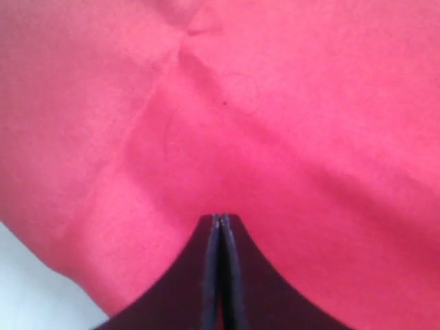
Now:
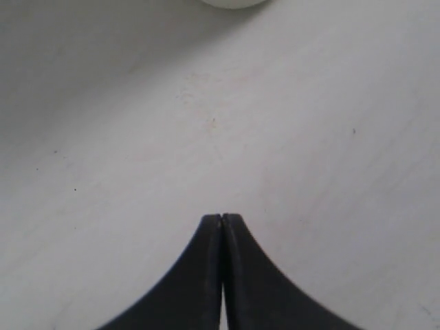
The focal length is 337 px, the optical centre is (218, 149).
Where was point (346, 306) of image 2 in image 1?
out of view
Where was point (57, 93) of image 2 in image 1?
out of view
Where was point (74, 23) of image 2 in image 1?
out of view
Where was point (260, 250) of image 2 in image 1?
on the gripper
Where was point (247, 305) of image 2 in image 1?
on the gripper
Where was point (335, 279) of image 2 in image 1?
out of view
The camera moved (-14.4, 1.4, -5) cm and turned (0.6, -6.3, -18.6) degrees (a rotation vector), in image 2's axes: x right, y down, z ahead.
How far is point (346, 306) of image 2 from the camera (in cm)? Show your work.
Match in image 1: out of view, so can't triangulate
Depth by eye ≈ 18.6 cm
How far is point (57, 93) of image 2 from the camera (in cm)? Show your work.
Match in image 1: out of view, so can't triangulate
Depth by eye ≈ 25.7 cm
